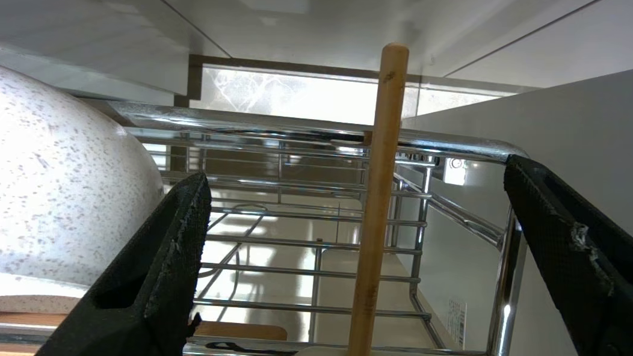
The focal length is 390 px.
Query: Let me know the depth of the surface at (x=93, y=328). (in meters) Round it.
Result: 0.07m.
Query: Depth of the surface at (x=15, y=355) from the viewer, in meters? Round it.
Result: 0.14m.
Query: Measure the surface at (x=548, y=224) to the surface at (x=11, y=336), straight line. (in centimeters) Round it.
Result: 18cm.
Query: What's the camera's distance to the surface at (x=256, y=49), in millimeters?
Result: 542mm.
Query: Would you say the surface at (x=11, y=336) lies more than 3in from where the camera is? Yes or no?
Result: Yes.
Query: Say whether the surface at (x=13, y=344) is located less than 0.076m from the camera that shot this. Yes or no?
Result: No.
